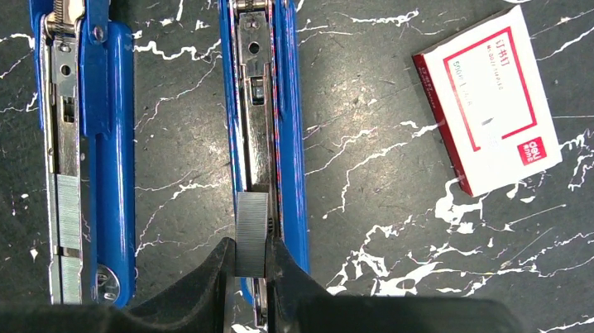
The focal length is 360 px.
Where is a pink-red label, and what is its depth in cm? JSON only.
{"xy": [489, 99], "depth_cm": 14.7}
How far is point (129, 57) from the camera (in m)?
0.162
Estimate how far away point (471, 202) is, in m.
0.173
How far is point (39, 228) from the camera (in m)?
0.198
